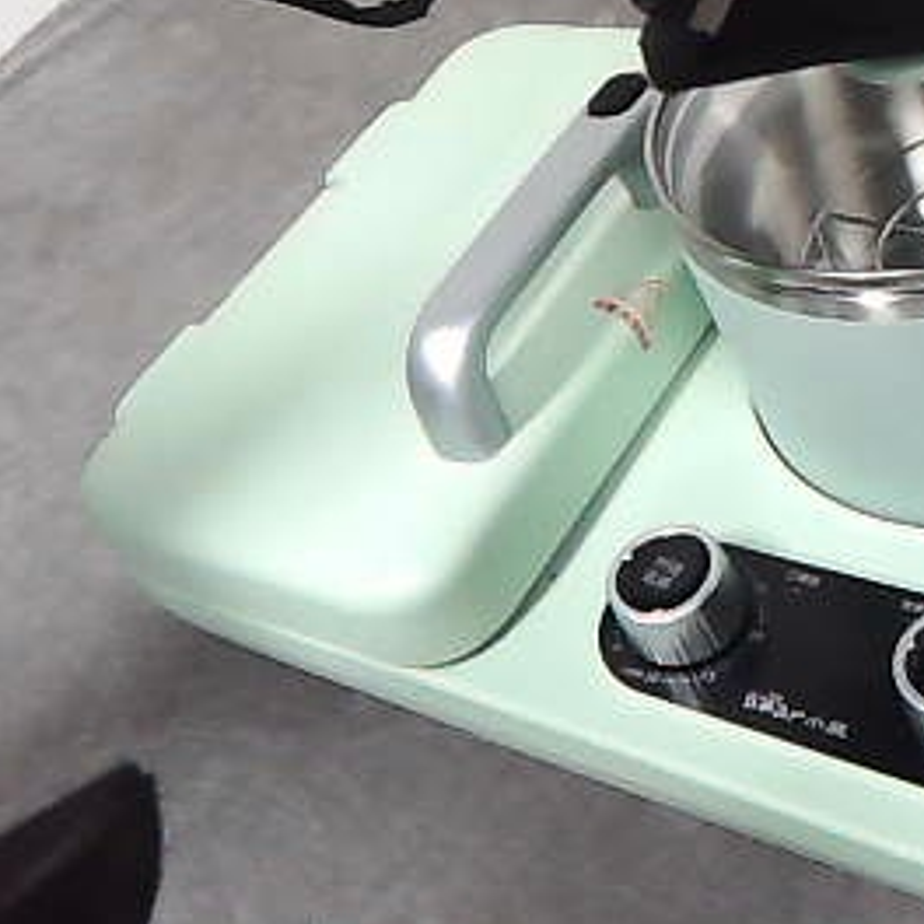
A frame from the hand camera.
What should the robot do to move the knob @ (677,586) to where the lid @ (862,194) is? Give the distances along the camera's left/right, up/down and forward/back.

Right by 5.1 centimetres, up by 10.6 centimetres, forward by 2.5 centimetres

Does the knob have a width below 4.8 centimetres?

Yes

